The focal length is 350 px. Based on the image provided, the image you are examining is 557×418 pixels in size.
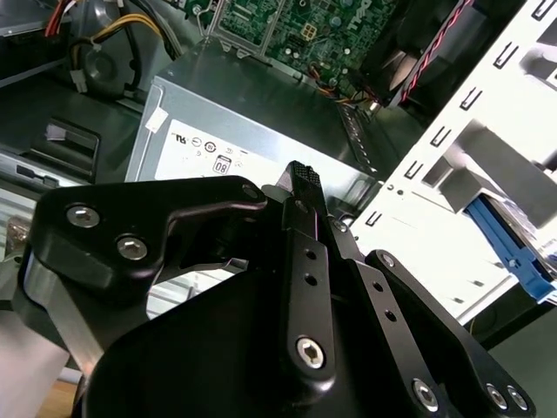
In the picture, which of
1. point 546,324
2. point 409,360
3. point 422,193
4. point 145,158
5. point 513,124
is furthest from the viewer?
point 546,324

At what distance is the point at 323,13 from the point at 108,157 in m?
0.207

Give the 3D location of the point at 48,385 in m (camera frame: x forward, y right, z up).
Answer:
(0.384, -0.259, -0.201)

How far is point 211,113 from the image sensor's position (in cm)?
19.0

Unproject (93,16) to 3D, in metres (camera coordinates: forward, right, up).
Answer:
(0.295, -0.159, 0.166)

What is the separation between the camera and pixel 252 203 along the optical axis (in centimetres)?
10.8

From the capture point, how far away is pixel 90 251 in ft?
0.216

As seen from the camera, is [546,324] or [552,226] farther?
[546,324]

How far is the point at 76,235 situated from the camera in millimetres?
67

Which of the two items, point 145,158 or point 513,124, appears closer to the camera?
point 145,158

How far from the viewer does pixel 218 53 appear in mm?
265

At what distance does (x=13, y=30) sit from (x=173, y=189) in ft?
0.766

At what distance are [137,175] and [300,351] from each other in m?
0.181

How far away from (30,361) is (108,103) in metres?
0.282

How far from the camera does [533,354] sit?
1683mm

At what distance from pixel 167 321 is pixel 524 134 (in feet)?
1.331

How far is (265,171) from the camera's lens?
0.209 metres

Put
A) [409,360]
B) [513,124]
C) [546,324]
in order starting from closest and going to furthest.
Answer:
[409,360] → [513,124] → [546,324]

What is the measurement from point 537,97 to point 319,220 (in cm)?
33.1

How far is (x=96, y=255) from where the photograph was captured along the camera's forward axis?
6.5 centimetres

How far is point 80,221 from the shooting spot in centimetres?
7.1

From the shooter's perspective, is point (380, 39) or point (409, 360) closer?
point (409, 360)

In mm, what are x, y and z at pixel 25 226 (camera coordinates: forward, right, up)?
(437, -323, -25)
